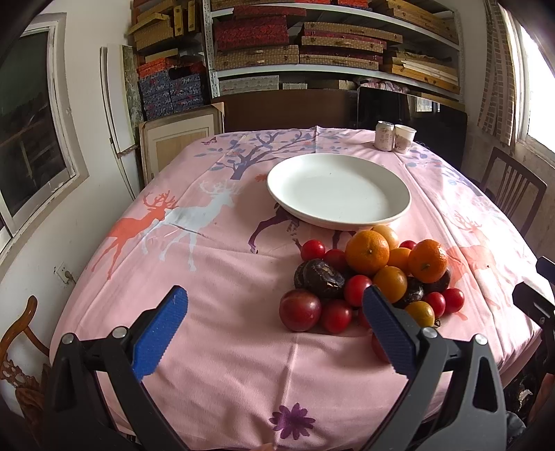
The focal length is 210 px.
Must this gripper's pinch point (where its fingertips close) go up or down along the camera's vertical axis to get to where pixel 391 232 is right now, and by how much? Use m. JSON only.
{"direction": "up", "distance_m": 0.029}

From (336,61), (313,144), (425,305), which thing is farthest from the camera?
(336,61)

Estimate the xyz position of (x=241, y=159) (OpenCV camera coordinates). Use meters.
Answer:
(-0.088, -0.182, 0.543)

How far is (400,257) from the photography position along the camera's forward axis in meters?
0.216

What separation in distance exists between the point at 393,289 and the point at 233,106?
55.34 inches

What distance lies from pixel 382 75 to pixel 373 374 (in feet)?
5.266

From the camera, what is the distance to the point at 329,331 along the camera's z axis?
17.8 cm

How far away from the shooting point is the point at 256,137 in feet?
2.293

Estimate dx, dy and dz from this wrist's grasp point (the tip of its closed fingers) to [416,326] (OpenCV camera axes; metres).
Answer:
(0.058, 0.005, -0.064)

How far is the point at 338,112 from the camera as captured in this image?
1.190 m

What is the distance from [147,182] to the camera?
138.3 cm

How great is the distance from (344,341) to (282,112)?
135.8cm

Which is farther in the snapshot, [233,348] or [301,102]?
[301,102]

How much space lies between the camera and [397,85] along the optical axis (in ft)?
3.648

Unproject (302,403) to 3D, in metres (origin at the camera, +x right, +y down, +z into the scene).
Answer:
(0.021, 0.135, 0.123)

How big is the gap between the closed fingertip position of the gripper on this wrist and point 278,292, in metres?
0.104

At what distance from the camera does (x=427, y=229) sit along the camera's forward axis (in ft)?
0.951

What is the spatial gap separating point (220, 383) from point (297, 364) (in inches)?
2.71

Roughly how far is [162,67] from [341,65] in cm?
126.9

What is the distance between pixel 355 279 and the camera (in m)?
0.183

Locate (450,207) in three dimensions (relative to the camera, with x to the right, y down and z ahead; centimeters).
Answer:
(36.5, -4.3, 33.1)

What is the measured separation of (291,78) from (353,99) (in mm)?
449

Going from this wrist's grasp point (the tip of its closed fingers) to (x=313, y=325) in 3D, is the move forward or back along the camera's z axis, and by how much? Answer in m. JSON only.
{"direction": "forward", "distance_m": 0.056}

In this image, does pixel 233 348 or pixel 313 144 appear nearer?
pixel 233 348

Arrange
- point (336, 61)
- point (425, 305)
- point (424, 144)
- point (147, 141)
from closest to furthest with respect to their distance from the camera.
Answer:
point (425, 305) → point (336, 61) → point (424, 144) → point (147, 141)

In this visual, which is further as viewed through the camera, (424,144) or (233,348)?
(424,144)

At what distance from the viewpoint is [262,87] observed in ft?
3.887
